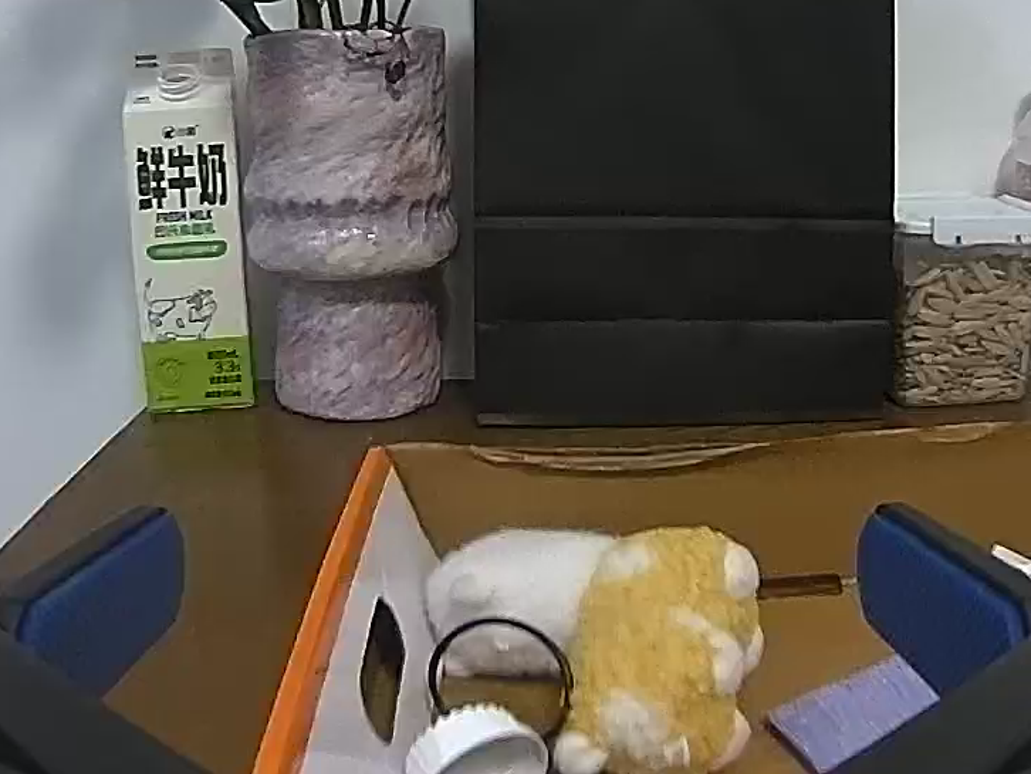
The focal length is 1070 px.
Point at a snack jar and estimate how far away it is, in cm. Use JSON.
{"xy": [964, 303], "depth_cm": 63.3}
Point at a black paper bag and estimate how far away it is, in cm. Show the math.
Position in the image: (680, 152)
Endpoints: (472, 154), (895, 154)
Span in pixels = 895 - 472 = 423 px
Real span ≈ 25.4 cm
Distance = focal length * real span / span in pixels = 1070 * 25.4 / 423 = 64.3 cm
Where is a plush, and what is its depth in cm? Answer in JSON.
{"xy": [646, 649], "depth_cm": 30.3}
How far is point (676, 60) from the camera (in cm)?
61.6
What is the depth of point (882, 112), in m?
0.60
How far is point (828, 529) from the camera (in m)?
0.42
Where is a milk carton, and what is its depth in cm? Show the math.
Position in the image: (185, 233)
Endpoints: (175, 54), (199, 411)
Span in pixels = sqrt((199 - 175)^2 + (411 - 54)^2) = 358 px
Real span ≈ 23.3 cm
Distance = focal length * real span / span in pixels = 1070 * 23.3 / 358 = 69.6 cm
